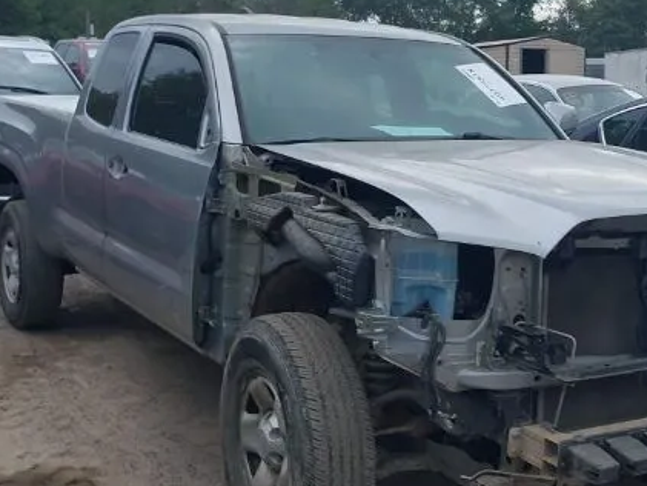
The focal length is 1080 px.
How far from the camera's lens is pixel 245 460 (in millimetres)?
4077

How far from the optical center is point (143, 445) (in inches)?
199

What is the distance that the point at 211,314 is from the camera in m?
4.57

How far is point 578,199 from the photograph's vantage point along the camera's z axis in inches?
139

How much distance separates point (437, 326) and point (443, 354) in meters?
0.10

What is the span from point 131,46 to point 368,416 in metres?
2.91

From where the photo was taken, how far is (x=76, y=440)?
200 inches

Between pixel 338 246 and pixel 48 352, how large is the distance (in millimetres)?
3263

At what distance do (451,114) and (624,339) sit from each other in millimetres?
1736

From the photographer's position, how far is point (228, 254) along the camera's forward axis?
4.45 meters

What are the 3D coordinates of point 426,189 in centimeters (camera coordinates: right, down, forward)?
(35, -18, 368)

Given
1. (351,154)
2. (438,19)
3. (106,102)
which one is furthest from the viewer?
(438,19)

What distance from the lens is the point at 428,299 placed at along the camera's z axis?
3.56m

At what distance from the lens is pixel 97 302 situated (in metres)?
7.62

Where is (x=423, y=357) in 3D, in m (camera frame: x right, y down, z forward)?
(0.32, 0.36, 3.47)

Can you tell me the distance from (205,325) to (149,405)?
1126 millimetres

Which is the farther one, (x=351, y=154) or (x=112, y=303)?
(x=112, y=303)

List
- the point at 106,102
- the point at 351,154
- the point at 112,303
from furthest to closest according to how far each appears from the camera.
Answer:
the point at 112,303
the point at 106,102
the point at 351,154

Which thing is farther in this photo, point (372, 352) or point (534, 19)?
point (534, 19)

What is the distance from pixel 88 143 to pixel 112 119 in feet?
0.90

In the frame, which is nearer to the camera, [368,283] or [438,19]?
[368,283]

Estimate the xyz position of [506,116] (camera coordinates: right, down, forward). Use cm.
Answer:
(88, -61, 526)

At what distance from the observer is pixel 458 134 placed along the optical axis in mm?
5002
